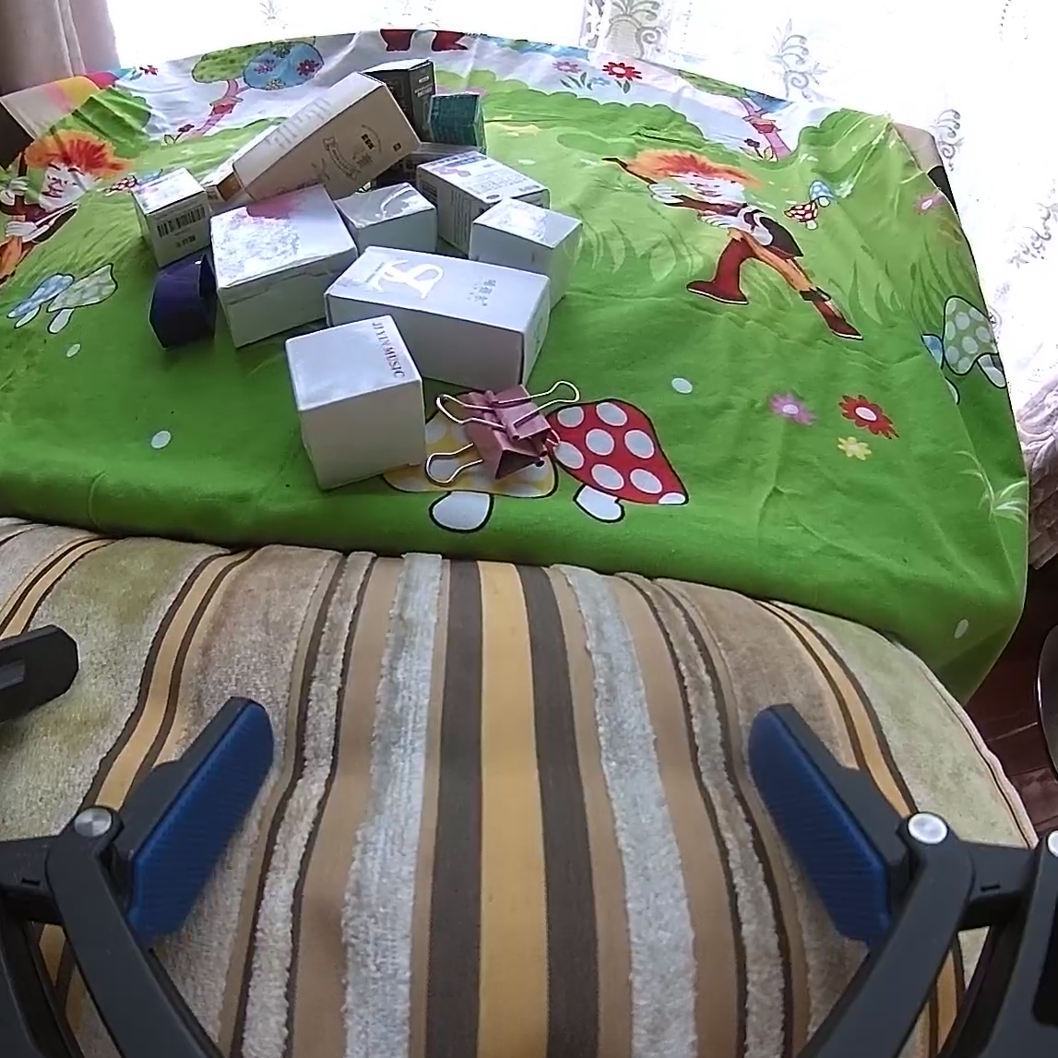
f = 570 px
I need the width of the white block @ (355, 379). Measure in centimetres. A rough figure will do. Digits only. 4
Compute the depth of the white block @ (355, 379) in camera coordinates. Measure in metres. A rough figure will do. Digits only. 0.17
